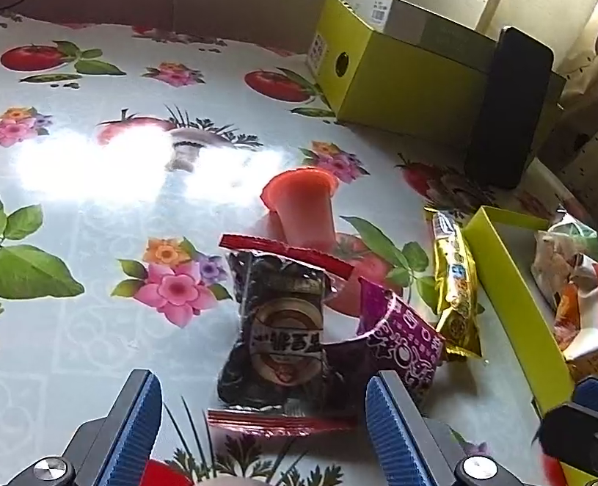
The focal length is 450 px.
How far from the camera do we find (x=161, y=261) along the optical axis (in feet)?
0.741

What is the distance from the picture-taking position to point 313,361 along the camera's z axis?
19.1 cm

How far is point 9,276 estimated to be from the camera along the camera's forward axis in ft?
0.608

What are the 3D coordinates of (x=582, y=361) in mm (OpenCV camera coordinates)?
(166, 65, 217)

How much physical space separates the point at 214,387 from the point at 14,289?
107 millimetres

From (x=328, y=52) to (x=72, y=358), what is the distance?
1.304ft

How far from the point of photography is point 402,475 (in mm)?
85

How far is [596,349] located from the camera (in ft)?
0.706

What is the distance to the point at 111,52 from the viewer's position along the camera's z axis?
395 mm

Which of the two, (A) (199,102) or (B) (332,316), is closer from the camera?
(B) (332,316)

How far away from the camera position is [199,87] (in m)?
0.385

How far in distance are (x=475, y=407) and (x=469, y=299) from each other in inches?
2.49

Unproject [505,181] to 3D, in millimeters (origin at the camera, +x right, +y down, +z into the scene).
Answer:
(219, -66, 441)

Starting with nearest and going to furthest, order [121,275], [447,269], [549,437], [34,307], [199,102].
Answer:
[549,437] < [34,307] < [121,275] < [447,269] < [199,102]

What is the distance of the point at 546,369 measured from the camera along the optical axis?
234 mm

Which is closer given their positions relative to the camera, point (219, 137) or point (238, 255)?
point (238, 255)

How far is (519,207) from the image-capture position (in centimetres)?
42.8

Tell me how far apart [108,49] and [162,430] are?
0.385 meters

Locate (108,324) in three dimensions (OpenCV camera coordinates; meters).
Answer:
(-0.086, 0.036, 0.188)

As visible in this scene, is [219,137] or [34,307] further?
[219,137]

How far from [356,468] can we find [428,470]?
114 mm

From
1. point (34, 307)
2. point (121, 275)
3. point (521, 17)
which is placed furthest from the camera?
point (521, 17)

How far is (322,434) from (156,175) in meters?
0.186
